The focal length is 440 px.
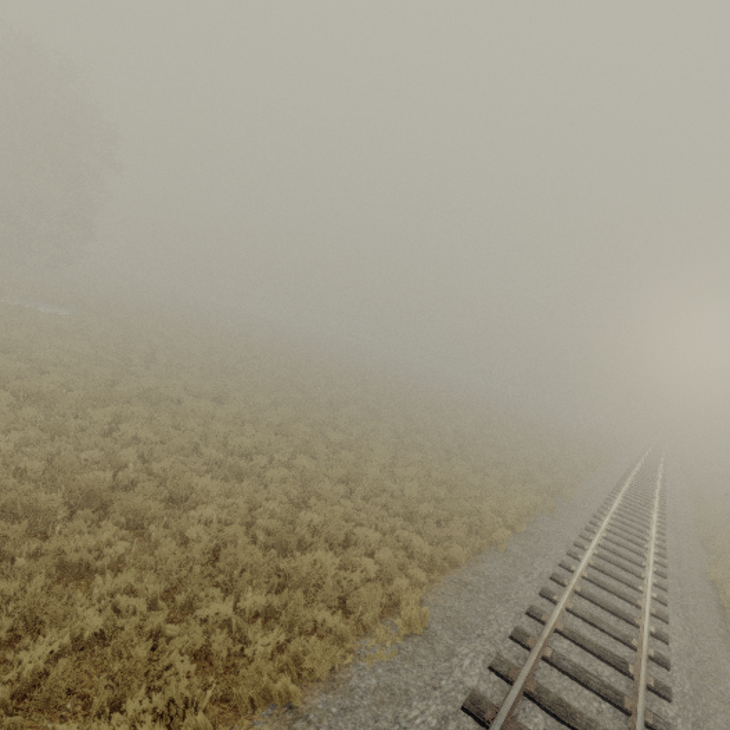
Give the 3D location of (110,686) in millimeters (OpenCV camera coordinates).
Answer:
(-3025, 3854, 5387)

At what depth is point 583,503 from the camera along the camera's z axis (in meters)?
18.3

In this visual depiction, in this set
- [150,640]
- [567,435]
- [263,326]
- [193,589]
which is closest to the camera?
[150,640]

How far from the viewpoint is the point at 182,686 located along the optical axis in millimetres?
5189

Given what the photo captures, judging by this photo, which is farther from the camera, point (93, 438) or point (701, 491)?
point (701, 491)

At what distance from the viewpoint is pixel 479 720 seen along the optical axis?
214 inches

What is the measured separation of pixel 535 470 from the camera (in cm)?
2355

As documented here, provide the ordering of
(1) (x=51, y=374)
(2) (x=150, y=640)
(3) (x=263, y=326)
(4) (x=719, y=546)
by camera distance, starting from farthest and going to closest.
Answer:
(3) (x=263, y=326)
(4) (x=719, y=546)
(1) (x=51, y=374)
(2) (x=150, y=640)

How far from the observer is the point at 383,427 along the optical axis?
22576 millimetres

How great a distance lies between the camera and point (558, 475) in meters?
22.4

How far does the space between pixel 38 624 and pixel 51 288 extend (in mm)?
33716

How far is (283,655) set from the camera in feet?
19.9

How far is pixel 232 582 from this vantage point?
7362mm

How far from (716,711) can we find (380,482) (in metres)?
8.96

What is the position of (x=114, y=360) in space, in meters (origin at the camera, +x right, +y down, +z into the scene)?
(-10.24, -0.11, 18.90)

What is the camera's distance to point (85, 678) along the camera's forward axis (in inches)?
215

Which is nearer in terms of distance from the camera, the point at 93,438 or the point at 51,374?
the point at 93,438

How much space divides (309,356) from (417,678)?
33433 millimetres

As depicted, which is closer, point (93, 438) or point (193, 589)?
point (193, 589)
